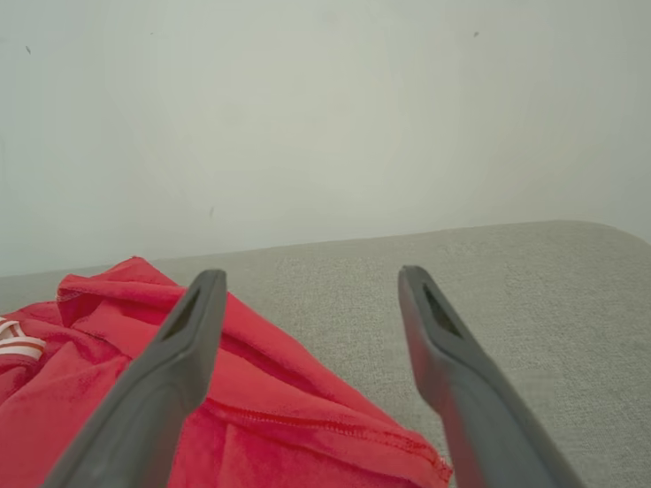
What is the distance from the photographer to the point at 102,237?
0.647m

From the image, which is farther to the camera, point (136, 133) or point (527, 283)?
point (136, 133)

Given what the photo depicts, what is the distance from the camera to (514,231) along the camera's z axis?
0.486 meters

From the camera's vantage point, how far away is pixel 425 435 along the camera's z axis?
0.760 ft

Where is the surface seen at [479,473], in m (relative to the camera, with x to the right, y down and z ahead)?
(0.024, 0.036, 0.065)

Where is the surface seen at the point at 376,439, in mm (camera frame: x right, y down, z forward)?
(25, 94, 202)

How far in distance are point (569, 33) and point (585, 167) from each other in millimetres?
178

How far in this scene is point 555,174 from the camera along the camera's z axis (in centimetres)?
61.0

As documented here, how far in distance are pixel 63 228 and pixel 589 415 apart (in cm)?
68.2

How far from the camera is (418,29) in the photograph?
547 mm

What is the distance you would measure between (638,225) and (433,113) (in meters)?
0.356

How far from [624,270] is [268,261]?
1.096 feet

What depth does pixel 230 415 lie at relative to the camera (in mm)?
233

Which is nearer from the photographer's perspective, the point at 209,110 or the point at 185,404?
the point at 185,404

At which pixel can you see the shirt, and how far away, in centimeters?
[44, 437], 23.4 centimeters

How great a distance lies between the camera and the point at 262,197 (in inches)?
24.65

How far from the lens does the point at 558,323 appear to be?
1.024 feet

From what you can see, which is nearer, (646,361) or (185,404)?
(185,404)
